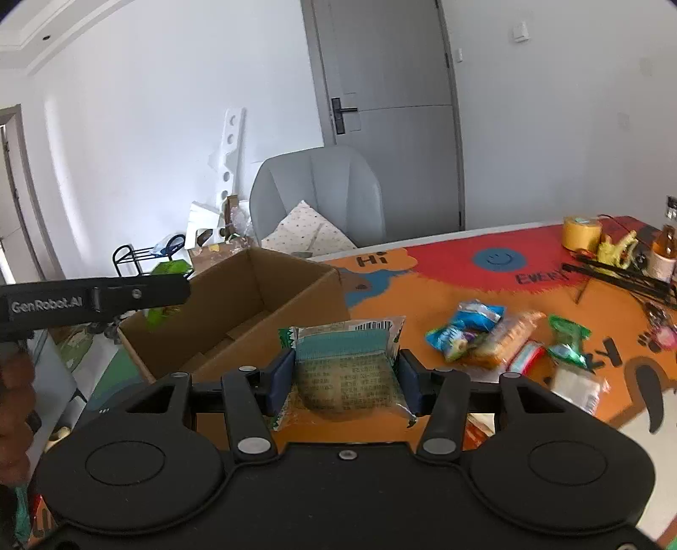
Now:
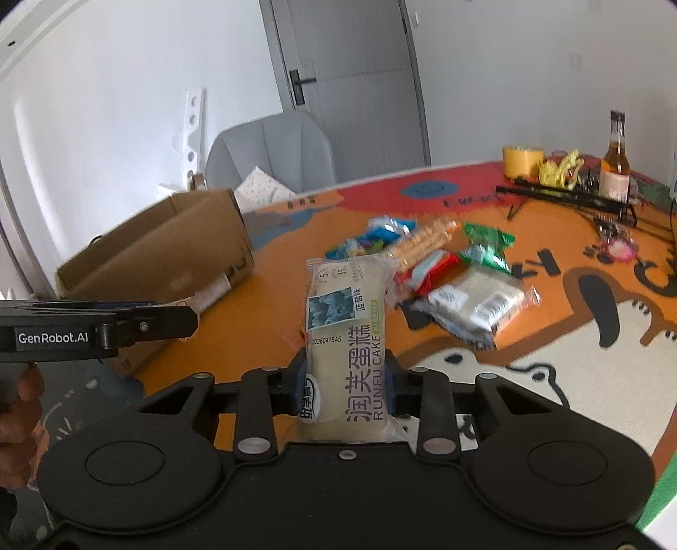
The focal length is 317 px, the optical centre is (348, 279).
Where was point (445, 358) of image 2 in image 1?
hidden
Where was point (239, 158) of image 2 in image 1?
[284, 189]
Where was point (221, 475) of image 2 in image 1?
on the gripper
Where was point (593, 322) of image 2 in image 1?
[645, 410]
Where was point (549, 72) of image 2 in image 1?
[596, 128]
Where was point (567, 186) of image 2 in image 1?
[622, 265]
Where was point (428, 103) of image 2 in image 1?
[466, 141]
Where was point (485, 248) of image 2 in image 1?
[571, 345]
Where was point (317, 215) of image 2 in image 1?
[394, 280]
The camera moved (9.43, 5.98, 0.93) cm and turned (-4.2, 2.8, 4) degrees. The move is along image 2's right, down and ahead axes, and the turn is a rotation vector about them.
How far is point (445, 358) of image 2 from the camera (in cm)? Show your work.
Match in image 1: hidden, so can't triangulate
Depth by eye: about 20.8 cm
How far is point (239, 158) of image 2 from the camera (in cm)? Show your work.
Match in image 1: (284, 189)
Lens distortion: too large to triangulate
Depth by eye: about 107.0 cm
